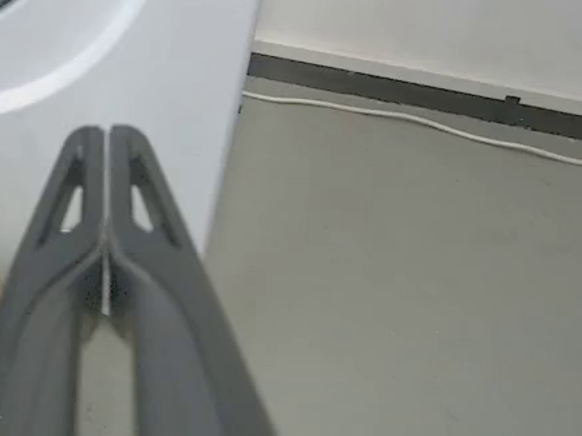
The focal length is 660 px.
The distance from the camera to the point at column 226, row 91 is 46.2 cm.
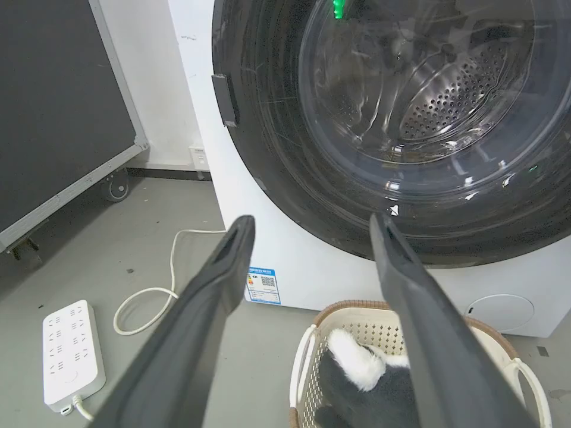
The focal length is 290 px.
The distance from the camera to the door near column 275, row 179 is 40.1 cm.
